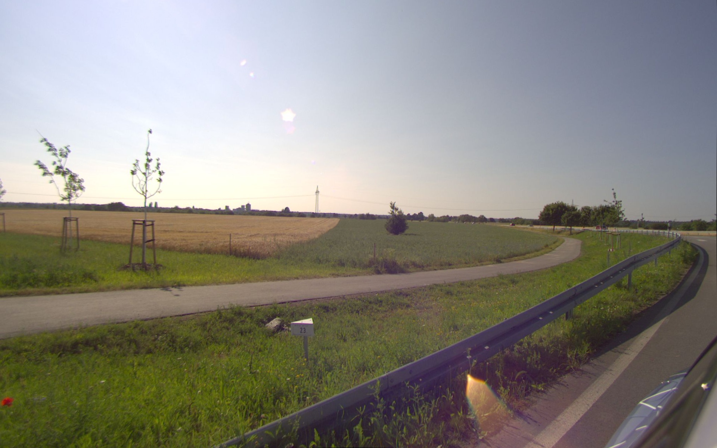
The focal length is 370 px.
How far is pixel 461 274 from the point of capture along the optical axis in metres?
17.0

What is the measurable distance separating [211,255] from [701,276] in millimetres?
18585

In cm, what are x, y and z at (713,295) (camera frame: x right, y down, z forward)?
(726, 146, 748)

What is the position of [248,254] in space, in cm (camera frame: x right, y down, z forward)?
(-540, 169, 1910)

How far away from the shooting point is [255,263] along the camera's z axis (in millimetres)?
17516

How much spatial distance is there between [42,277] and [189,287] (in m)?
3.54

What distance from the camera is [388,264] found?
55.8 ft

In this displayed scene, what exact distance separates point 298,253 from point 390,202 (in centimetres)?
5751

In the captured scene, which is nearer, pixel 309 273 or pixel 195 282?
pixel 195 282

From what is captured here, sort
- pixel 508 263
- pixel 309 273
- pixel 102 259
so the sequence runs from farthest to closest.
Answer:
pixel 508 263 → pixel 102 259 → pixel 309 273

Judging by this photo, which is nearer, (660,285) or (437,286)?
(660,285)

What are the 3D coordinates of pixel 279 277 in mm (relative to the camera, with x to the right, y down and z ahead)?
(-2528, 1883, 12601)

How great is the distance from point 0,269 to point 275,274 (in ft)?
26.5

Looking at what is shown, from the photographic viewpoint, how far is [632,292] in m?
7.48

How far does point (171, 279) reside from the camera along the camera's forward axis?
36.1 ft

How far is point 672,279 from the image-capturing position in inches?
347

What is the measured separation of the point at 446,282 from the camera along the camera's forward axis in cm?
1333

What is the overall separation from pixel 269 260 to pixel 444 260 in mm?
9912

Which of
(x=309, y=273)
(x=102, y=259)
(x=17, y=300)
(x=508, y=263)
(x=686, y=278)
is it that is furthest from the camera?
(x=508, y=263)

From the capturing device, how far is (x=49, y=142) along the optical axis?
19610 millimetres

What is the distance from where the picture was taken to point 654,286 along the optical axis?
8054mm

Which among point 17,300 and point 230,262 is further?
point 230,262

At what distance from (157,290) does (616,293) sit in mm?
10393
